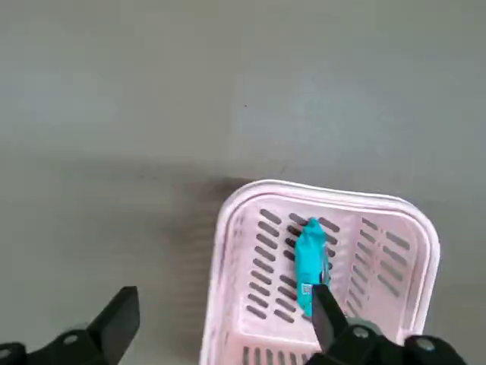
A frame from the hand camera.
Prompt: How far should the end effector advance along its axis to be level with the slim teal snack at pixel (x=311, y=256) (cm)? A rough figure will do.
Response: 21 centimetres

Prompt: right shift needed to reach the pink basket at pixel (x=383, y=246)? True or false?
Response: true

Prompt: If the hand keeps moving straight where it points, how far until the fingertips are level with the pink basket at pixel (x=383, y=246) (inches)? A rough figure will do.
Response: 7 inches

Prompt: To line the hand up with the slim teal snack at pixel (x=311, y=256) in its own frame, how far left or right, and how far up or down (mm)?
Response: 92 millimetres right, 61 millimetres down

